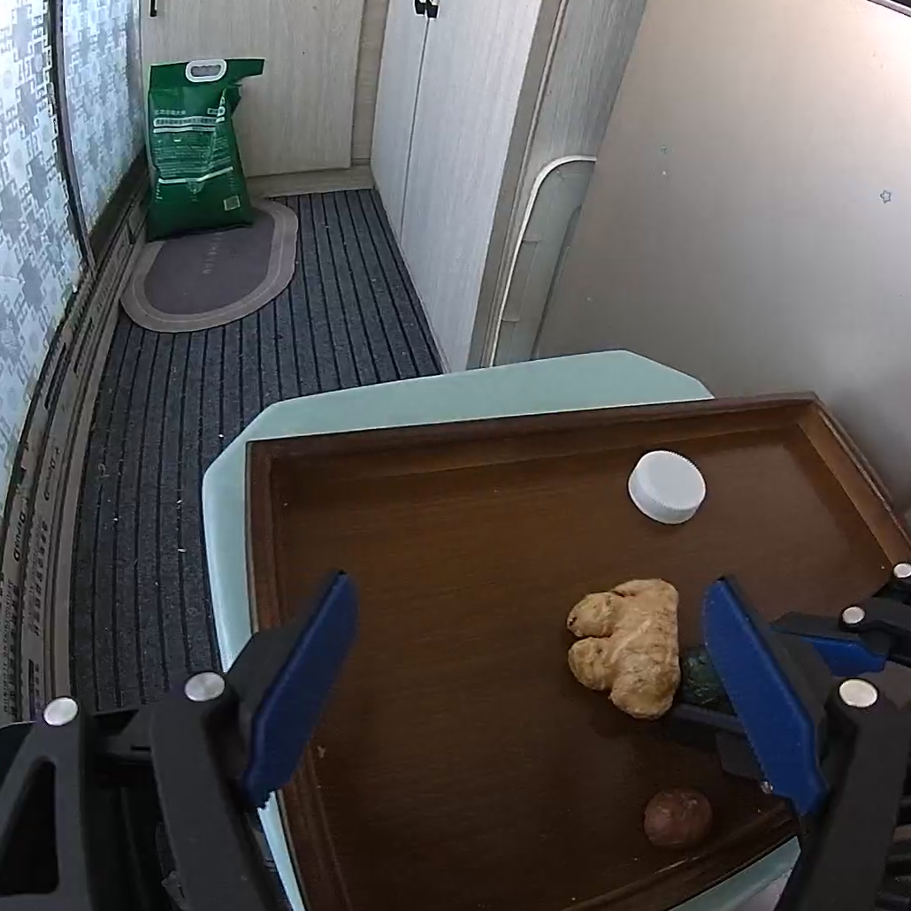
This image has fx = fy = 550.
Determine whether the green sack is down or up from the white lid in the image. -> up
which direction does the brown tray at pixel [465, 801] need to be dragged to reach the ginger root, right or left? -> right
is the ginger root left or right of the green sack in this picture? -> right
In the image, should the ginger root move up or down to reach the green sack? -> up
